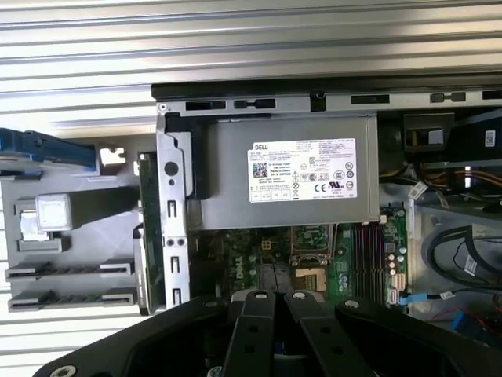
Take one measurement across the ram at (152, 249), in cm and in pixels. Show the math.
Actual span ≈ 15.9 cm
Opposite edges: (146, 152), (157, 307)
Apparent span = √((157 - 146)² + (307 - 152)²) = 155 px
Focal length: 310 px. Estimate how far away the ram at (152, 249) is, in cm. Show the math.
Depth = focal length · actual span / apparent span = 310 · 15.9 / 155 = 31.8 cm
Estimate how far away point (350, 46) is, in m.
0.368
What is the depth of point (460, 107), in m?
0.218
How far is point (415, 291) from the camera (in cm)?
38.8
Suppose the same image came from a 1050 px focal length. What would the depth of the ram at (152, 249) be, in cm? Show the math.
Depth = focal length · actual span / apparent span = 1050 · 15.9 / 155 = 107.7 cm
